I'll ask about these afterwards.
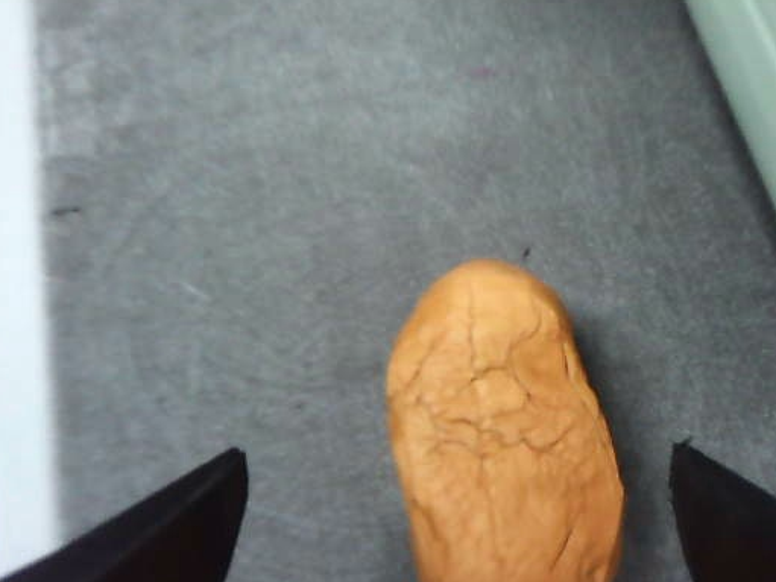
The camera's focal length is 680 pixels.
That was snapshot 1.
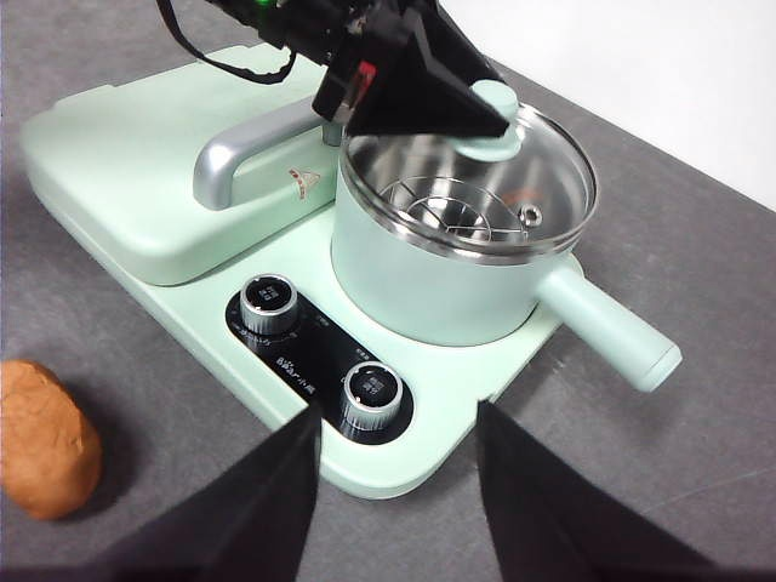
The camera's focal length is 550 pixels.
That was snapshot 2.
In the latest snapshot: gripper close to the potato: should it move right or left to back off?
right
